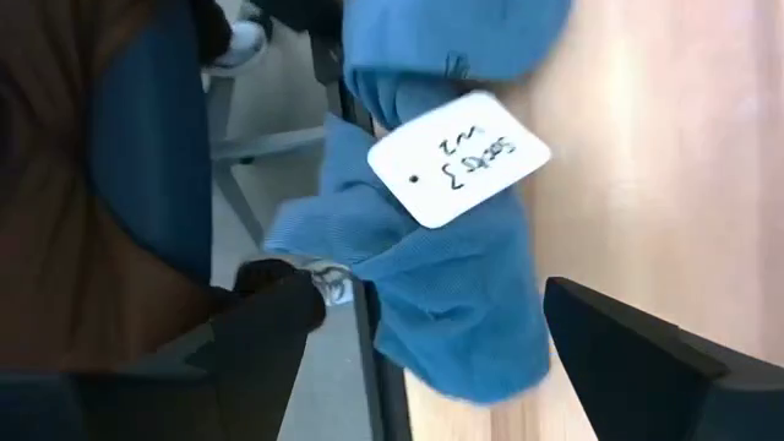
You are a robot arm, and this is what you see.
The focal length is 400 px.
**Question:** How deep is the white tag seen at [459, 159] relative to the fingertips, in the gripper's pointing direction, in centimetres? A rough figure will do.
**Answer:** About 2 centimetres, forward only.

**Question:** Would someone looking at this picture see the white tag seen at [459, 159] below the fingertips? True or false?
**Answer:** False.

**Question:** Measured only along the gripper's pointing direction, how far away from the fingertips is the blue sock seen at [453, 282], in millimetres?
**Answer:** About 8 millimetres.

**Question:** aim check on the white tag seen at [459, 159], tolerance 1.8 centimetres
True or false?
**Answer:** False.

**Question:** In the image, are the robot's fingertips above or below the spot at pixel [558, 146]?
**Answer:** In the image, the robot's fingertips are below the spot at pixel [558, 146].

